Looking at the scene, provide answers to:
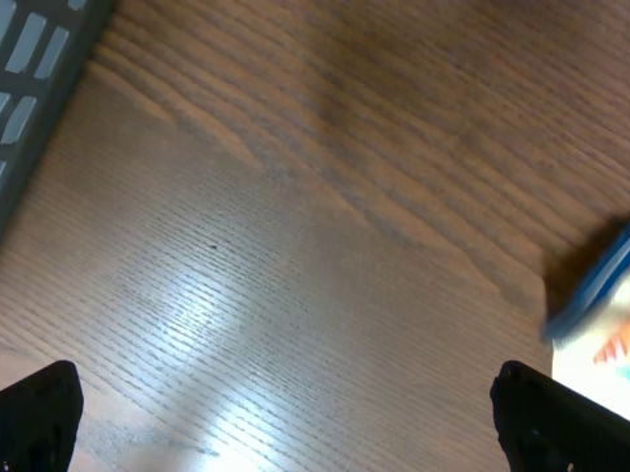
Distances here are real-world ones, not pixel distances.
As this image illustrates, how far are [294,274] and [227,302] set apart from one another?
0.05 meters

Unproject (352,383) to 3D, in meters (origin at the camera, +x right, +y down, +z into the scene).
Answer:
(0.023, 0.094, 0.273)

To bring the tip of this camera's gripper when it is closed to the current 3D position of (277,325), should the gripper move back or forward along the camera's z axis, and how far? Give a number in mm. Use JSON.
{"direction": "forward", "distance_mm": 172}

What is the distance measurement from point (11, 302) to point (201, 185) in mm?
150

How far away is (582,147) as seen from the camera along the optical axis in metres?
0.25

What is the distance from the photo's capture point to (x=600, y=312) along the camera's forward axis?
0.23 metres

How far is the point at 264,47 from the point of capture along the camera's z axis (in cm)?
24.1

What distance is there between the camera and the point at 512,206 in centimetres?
25.7

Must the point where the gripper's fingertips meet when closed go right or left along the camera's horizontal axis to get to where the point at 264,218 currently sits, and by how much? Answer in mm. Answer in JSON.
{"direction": "left", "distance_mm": 23}

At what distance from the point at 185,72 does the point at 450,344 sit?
0.23m

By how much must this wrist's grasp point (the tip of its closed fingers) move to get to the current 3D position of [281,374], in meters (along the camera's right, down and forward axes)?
(-0.014, 0.055, 0.177)

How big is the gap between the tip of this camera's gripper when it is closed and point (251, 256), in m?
0.17

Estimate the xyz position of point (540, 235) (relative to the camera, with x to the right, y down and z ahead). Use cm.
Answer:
(13.2, 0.0, 26.0)

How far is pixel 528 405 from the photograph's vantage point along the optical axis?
8.6cm

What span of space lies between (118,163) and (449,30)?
206mm

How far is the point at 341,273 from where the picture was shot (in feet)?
0.86

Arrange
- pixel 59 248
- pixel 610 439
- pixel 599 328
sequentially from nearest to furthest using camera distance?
pixel 610 439 < pixel 599 328 < pixel 59 248

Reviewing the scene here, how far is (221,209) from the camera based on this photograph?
0.26 metres

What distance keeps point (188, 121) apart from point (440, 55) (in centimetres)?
14.8

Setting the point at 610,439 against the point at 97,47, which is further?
the point at 97,47

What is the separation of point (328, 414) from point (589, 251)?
7.37 inches

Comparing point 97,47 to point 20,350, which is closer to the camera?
point 97,47

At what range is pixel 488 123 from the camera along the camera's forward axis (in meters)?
0.25

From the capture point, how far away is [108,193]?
0.828ft

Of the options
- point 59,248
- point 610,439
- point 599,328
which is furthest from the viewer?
point 59,248

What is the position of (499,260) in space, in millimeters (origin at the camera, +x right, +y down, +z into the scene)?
(109, 15, 262)
